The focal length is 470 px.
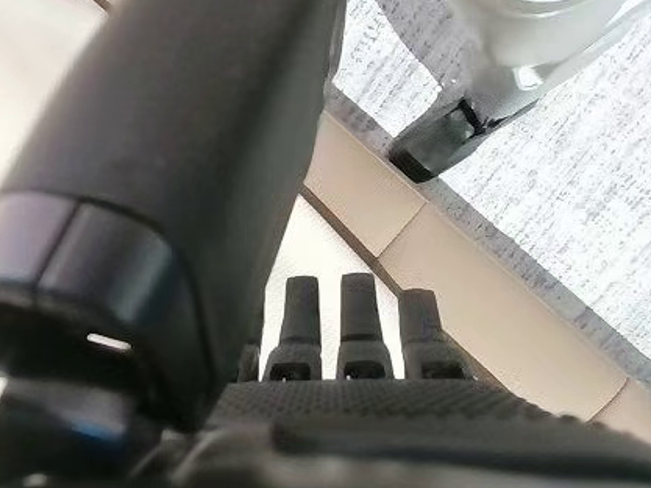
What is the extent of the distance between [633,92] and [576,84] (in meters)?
0.065

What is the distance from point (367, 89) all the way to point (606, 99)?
301mm

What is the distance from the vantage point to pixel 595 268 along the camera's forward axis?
2.146 ft

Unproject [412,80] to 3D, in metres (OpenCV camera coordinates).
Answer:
(0.123, -0.233, 0.699)

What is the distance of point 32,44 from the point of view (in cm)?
28.0

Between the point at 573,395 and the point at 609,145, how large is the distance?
38.0cm

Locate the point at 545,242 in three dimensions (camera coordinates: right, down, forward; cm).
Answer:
(29.0, -0.1, 65.8)

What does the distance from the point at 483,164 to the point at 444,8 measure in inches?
8.60

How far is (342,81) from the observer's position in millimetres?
716

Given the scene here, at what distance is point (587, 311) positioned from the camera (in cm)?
66.3

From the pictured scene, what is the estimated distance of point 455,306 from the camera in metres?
0.387

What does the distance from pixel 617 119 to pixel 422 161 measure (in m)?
0.238

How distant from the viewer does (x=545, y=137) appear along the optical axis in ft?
2.109

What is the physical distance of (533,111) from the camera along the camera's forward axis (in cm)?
64.2

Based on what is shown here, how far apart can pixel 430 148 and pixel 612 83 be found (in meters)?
0.229

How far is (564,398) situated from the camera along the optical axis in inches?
15.19

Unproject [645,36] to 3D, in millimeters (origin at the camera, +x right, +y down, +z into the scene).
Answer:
(382, -249, 615)

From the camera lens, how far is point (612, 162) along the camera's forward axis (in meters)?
0.636
